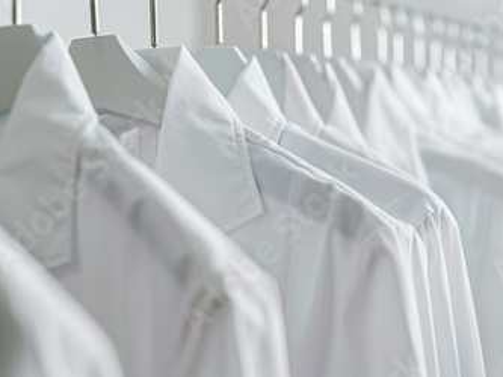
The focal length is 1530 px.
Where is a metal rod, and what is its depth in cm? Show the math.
Pixel: (398, 35)
Opposite edges: (398, 6), (398, 64)
Apparent size = 64 - 6 = 58 px
Actual size: about 6.5 cm
Distance = focal length * actual size / apparent size = 1530 * 6.5 / 58 = 171.5 cm
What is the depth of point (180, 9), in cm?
208.1
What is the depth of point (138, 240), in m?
1.043
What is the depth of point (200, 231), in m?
1.008
